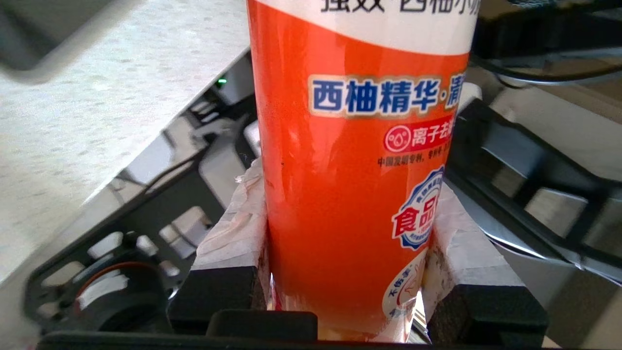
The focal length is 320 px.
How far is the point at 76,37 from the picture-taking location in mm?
237

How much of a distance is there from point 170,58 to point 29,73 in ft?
0.335

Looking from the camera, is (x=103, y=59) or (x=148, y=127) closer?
(x=103, y=59)

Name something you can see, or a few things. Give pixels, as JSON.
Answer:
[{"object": "detergent bottle", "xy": [359, 170]}]

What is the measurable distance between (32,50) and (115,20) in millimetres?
68

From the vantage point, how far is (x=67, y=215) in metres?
0.294

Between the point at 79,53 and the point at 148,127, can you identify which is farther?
the point at 148,127

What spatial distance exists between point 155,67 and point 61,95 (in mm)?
75

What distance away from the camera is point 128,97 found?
0.276 meters

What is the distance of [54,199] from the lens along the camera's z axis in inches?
10.87

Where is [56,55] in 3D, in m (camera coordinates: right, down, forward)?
(-0.190, -0.092, 0.234)

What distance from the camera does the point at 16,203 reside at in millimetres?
256

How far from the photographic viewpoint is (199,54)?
305 mm

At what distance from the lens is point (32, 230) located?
0.909 feet

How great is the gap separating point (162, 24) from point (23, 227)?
21.2cm

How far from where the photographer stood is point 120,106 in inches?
10.84

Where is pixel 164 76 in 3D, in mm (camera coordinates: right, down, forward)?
(-135, -95, 291)
